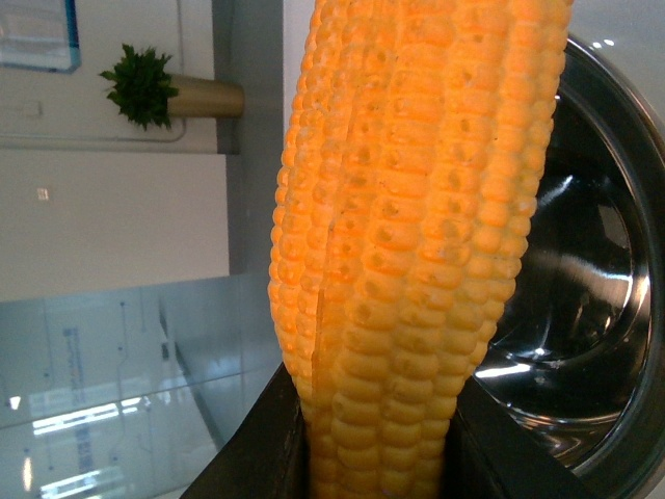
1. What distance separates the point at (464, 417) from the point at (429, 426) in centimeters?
It comes to 0.6 cm.
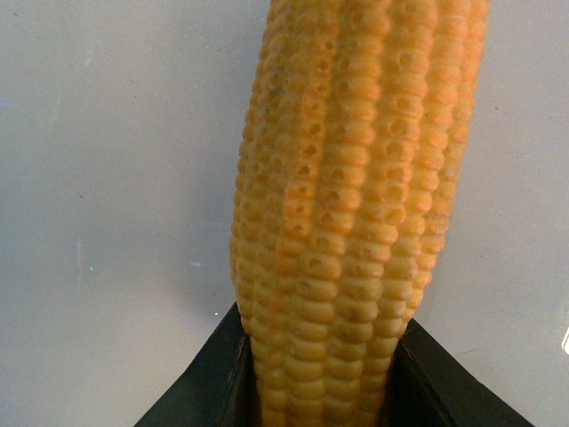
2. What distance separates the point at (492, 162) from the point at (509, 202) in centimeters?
It comes to 1.4 cm.
